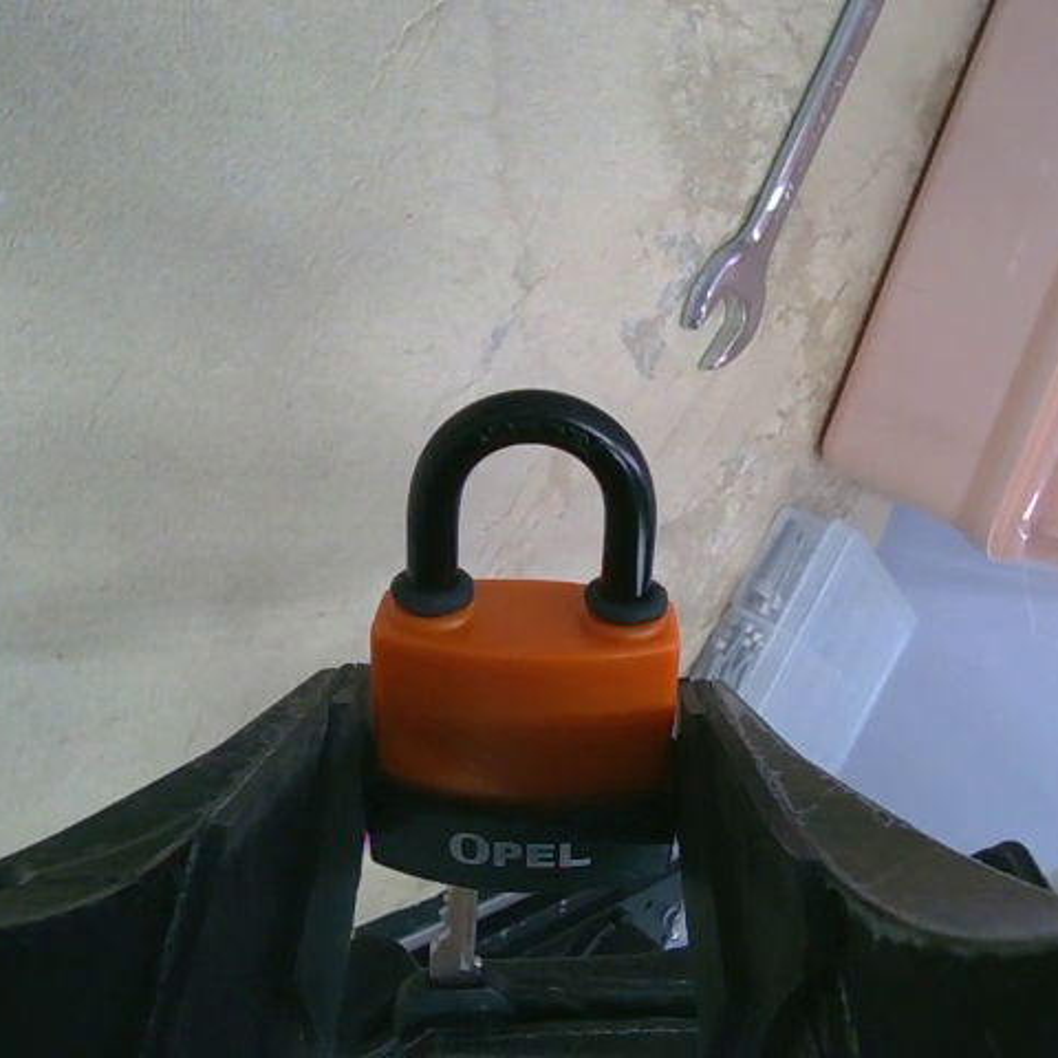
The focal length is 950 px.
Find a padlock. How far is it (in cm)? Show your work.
Position in the image: (525, 666)
Edge pixels: (371, 639), (677, 643)
Apparent size = √((677 − 371)² + (643 − 639)²) = 306 px
Physical size ≈ 4.0 cm
Distance = focal length × physical size / apparent size = 950 × 4.0 / 306 = 12.4 cm
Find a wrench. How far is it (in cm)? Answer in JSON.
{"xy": [728, 281], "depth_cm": 38.7}
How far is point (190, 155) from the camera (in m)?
0.211
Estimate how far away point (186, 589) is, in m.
0.254
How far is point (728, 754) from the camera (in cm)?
10.4
